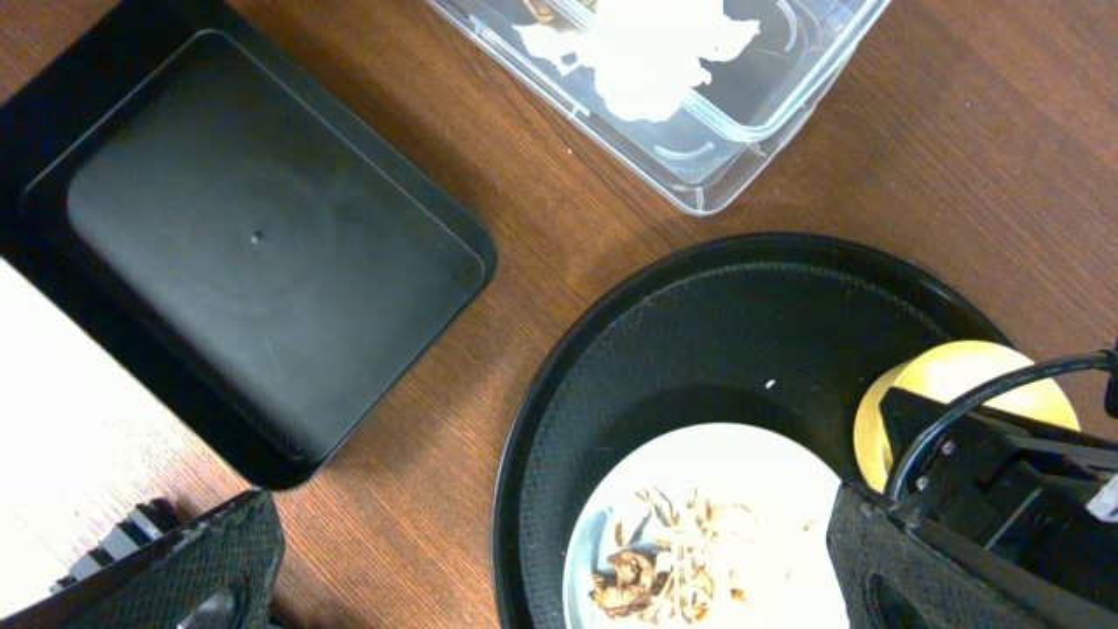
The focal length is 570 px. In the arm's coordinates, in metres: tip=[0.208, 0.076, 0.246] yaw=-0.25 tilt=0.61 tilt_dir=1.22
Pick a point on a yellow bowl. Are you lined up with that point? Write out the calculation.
Yellow bowl: pixel (956, 366)
Spot straight below the gripper: (528, 433)
Offset right in the image ≈ 0.245 m
Offset up in the image ≈ 0.041 m
Image right, in the arm's axes = (cos(yaw), sin(yaw)) = (cos(-0.25), sin(-0.25)) = (0.969, -0.247)
Image up, in the arm's axes = (-sin(yaw), cos(yaw)) = (0.247, 0.969)
Move = offset right * image right + offset up * image up = 0.245 * (0.969, -0.247) + 0.041 * (0.247, 0.969) = (0.248, -0.021) m
Target = tip + move = (0.208, 0.076) + (0.248, -0.021) = (0.456, 0.055) m
Length of the move = sqrt(0.248^2 + (-0.021)^2) = 0.249 m
Lined up (within 0.02 m)? 0.249 >= 0.02, so no
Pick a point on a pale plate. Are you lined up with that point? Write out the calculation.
Pale plate: pixel (752, 469)
Spot straight below the gripper: (528, 433)
Offset right in the image ≈ 0.136 m
Offset up in the image ≈ -0.021 m
Image right, in the arm's axes = (cos(yaw), sin(yaw)) = (cos(-0.25), sin(-0.25)) = (0.969, -0.247)
Image up, in the arm's axes = (-sin(yaw), cos(yaw)) = (0.247, 0.969)
Move = offset right * image right + offset up * image up = 0.136 * (0.969, -0.247) + (-0.021) * (0.247, 0.969) = (0.127, -0.054) m
Target = tip + move = (0.208, 0.076) + (0.127, -0.054) = (0.335, 0.022) m
Length of the move = sqrt(0.127^2 + (-0.054)^2) = 0.138 m
Lined up (within 0.02 m)? 0.138 >= 0.02, so no
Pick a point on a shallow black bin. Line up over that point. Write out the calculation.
Shallow black bin: pixel (231, 233)
Spot straight below the gripper: (528, 433)
Offset right in the image ≈ -0.187 m
Offset up in the image ≈ 0.121 m
Image right, in the arm's axes = (cos(yaw), sin(yaw)) = (cos(-0.25), sin(-0.25)) = (0.969, -0.247)
Image up, in the arm's axes = (-sin(yaw), cos(yaw)) = (0.247, 0.969)
Move = offset right * image right + offset up * image up = -0.187 * (0.969, -0.247) + 0.121 * (0.247, 0.969) = (-0.151, 0.163) m
Target = tip + move = (0.208, 0.076) + (-0.151, 0.163) = (0.057, 0.239) m
Length of the move = sqrt((-0.151)^2 + 0.163^2) = 0.222 m
Lined up before the move (within 0.02 m)? 0.222 >= 0.02, so no
